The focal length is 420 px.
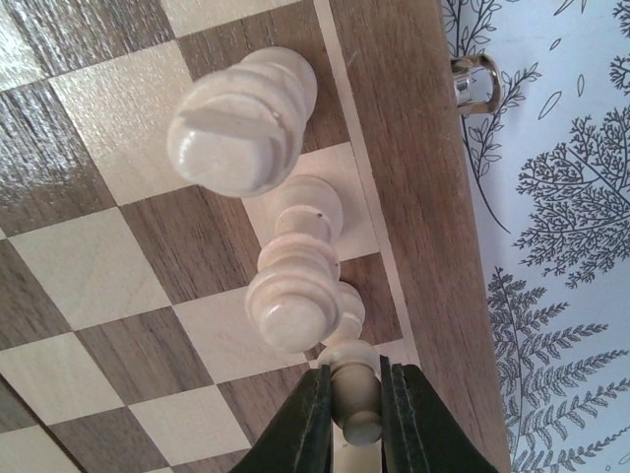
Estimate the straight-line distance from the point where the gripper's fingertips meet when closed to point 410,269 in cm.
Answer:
3.6

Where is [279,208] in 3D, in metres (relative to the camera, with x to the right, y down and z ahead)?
(-0.008, -0.006, 0.098)

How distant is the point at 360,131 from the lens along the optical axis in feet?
0.321

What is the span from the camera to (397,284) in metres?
0.116

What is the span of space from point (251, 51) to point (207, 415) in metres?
0.110

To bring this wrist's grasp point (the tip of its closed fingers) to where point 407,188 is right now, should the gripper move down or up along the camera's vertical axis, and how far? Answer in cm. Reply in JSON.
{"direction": "up", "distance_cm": 4.7}

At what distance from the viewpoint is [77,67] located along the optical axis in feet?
0.310

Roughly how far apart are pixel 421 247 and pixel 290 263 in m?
0.054

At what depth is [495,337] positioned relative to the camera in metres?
0.153

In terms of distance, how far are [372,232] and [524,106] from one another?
0.059m

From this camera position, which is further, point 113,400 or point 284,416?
point 113,400

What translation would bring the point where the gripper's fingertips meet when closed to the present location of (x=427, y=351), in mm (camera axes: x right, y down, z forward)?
(23, 0, 31)

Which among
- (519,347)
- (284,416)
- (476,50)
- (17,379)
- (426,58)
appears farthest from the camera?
(519,347)

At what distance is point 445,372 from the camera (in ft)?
0.424

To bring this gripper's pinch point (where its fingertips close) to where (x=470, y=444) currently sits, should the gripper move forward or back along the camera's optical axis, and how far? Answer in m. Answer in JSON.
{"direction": "back", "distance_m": 0.037}

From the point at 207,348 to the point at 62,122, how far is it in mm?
69

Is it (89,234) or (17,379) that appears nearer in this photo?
(89,234)

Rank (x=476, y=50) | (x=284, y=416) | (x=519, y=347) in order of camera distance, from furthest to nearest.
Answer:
(x=519, y=347) → (x=476, y=50) → (x=284, y=416)

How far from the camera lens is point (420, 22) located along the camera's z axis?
0.087 meters

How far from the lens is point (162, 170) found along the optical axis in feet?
0.341

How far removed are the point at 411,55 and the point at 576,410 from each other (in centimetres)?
16.6

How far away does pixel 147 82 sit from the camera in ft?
0.312

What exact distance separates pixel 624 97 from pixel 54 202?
0.156 metres

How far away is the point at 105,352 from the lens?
128 millimetres

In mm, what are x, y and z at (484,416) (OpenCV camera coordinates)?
(58, 61, 138)

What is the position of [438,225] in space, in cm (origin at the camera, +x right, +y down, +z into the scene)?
(3.2, -0.3, 10.7)

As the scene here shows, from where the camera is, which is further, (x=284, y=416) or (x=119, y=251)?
(x=119, y=251)
